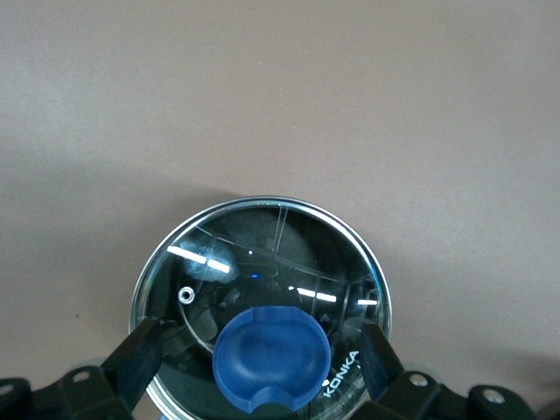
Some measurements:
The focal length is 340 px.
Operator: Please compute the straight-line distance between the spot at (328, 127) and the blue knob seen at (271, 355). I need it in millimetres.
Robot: 206 mm
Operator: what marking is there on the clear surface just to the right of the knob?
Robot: it has the word "konka" printed in white letters.
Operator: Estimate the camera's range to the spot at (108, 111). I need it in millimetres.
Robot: 286 mm
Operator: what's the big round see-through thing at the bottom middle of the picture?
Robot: it's a glass lid with a metal rim.
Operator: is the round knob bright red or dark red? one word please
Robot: blue
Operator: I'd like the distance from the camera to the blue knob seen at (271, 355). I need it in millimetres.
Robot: 180 mm
